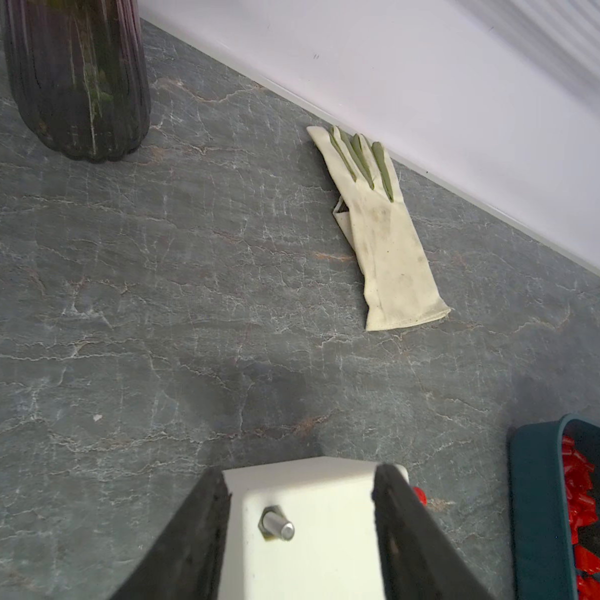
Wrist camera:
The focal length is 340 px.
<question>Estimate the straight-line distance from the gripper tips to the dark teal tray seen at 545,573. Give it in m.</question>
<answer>0.383 meters.</answer>
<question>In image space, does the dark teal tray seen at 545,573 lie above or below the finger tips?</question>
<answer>Below.</answer>
